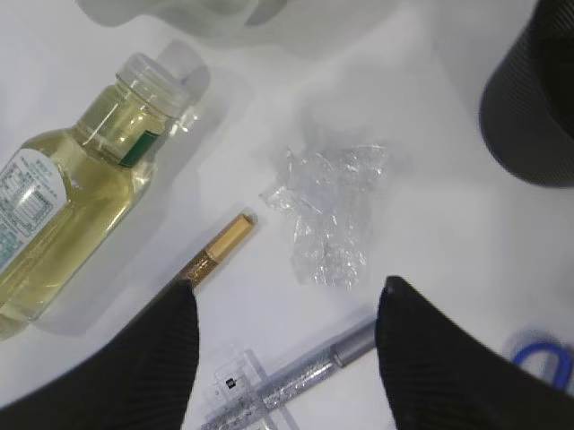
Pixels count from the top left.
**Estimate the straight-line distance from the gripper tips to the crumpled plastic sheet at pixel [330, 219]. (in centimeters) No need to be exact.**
Roughly 15 cm

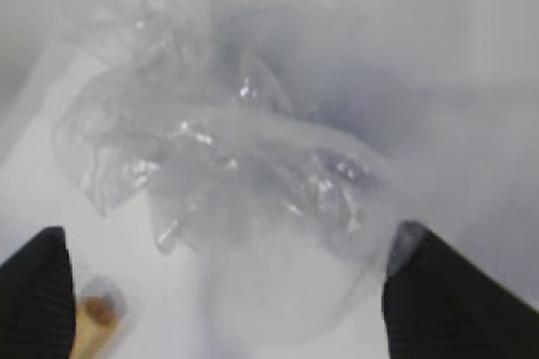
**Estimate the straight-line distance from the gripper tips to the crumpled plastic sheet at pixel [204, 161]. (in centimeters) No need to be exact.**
Roughly 4 cm

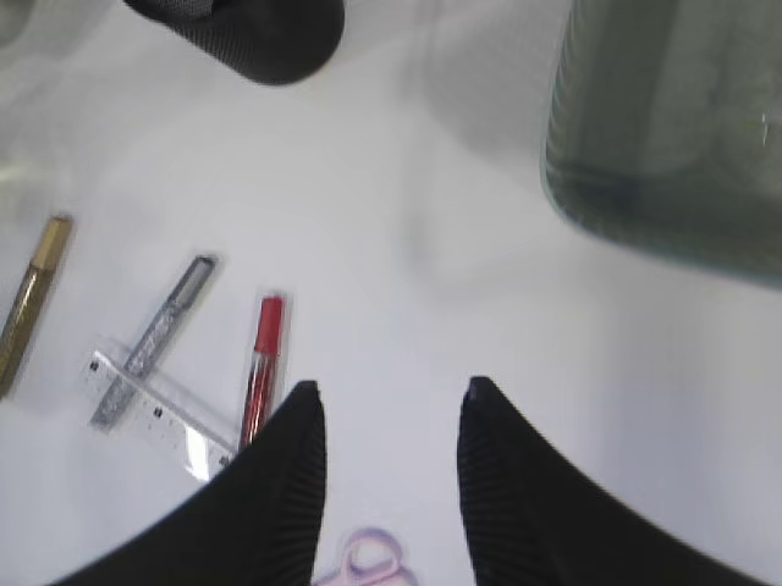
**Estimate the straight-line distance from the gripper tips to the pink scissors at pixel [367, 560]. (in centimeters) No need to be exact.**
Roughly 27 cm

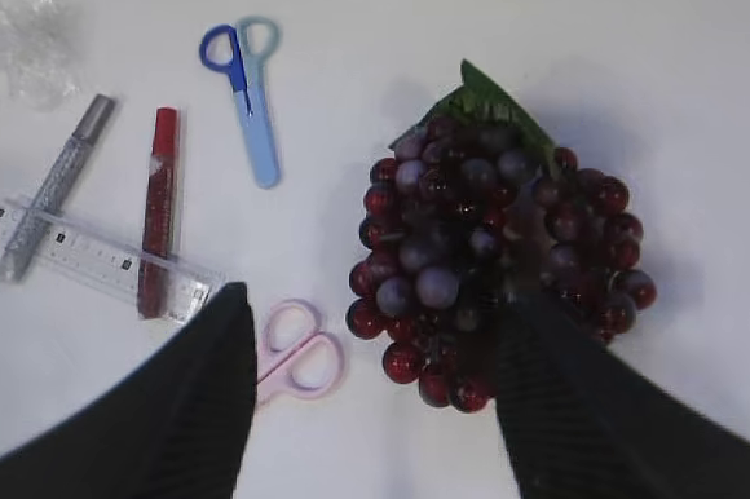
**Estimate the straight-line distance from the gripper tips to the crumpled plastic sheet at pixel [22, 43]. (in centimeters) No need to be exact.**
Roughly 44 cm

